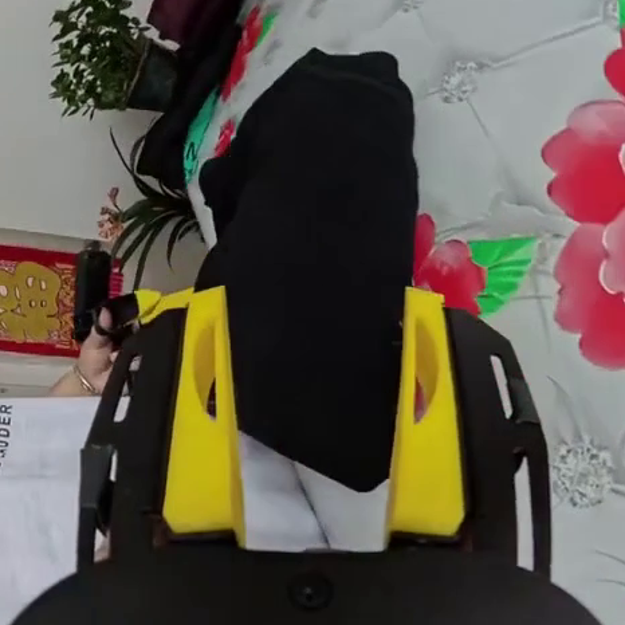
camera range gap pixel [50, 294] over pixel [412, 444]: 62.5 in
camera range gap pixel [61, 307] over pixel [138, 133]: 22.0 in
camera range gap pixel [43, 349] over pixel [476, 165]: 63.9 in
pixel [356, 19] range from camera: 12.1 in
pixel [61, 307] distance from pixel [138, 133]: 43.3 in
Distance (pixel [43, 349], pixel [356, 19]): 88.0 in
